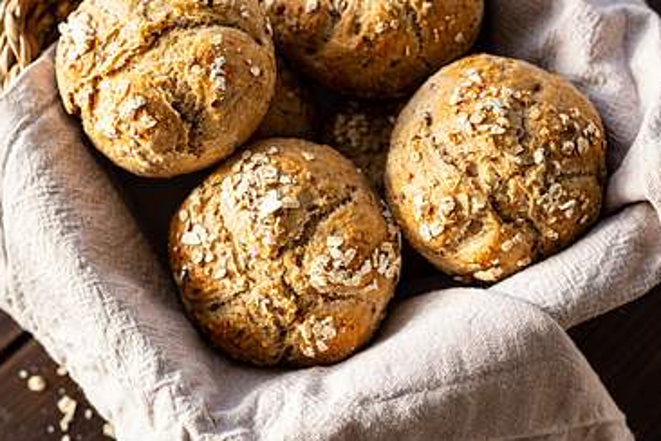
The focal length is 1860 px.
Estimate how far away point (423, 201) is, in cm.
70.0
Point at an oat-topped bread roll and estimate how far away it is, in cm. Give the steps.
Location: (286, 255)
Edge pixels: (208, 178), (369, 337)
Apparent size = sqrt((369 - 208)^2 + (337 - 178)^2) = 226 px
Physical size ≈ 8.5 cm
Distance = focal length * physical size / apparent size = 1860 * 8.5 / 226 = 70.0 cm
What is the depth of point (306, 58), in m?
0.745
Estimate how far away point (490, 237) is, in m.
0.697
